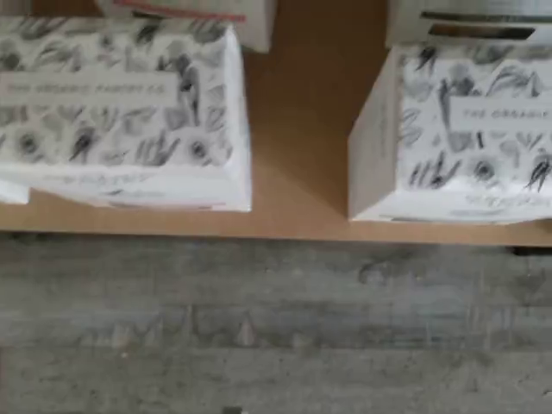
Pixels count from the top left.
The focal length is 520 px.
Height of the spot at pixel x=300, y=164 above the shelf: 0.00 meters
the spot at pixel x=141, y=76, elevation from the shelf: 0.19 meters
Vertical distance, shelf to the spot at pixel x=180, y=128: 0.19 meters
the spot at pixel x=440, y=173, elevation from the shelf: 0.19 meters
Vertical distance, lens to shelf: 0.40 meters
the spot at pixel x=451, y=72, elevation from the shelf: 0.19 meters
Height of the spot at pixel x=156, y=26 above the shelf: 0.18 meters
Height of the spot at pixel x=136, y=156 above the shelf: 0.18 meters
